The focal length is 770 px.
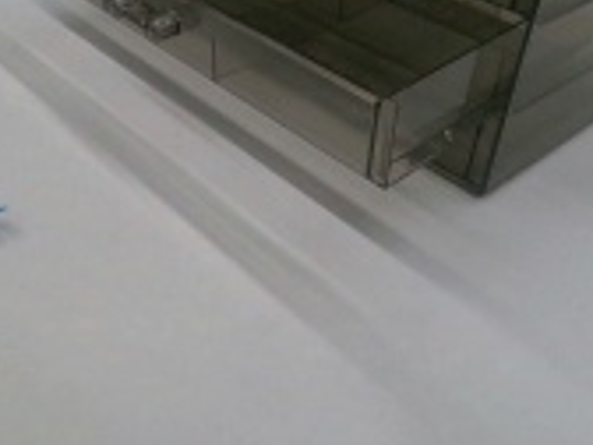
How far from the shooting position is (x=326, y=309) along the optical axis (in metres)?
0.240

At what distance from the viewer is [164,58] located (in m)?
0.348

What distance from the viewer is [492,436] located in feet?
0.696

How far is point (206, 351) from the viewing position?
22.2cm

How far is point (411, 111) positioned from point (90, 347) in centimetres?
11.5

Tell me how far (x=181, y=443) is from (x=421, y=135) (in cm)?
11.3

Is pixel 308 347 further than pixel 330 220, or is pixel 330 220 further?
pixel 330 220

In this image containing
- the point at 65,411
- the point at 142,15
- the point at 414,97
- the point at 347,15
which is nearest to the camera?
the point at 65,411

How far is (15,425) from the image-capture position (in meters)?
0.196

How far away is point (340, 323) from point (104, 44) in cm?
19.5

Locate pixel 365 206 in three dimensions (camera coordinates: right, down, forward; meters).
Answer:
(0.024, -0.006, 0.279)

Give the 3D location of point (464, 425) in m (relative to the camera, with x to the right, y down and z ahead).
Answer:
(0.043, 0.053, 0.214)

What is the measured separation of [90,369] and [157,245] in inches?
2.10

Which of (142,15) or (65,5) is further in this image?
(65,5)

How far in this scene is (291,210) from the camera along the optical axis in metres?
0.273

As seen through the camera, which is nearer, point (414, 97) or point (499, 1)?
point (414, 97)

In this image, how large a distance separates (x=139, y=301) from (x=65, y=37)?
0.589 ft

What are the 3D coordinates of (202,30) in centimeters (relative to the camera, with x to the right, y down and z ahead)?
(-3.2, -6.6, 25.5)

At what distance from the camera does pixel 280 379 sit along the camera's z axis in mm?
218

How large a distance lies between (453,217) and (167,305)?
0.354ft

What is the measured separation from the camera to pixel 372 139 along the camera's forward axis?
0.221m

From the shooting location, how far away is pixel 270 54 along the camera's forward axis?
23.7 centimetres

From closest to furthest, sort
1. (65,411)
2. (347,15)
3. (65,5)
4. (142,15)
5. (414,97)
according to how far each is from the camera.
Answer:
(65,411) → (414,97) → (142,15) → (347,15) → (65,5)
